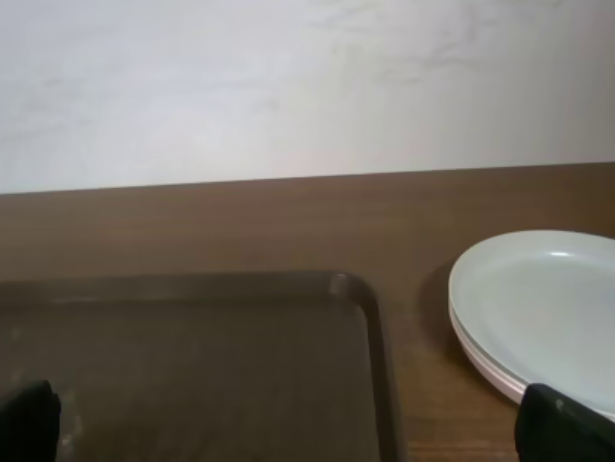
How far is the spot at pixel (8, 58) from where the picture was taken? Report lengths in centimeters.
56.9
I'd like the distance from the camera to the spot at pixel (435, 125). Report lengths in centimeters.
58.5
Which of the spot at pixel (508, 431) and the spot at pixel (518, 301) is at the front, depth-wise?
spot at pixel (508, 431)
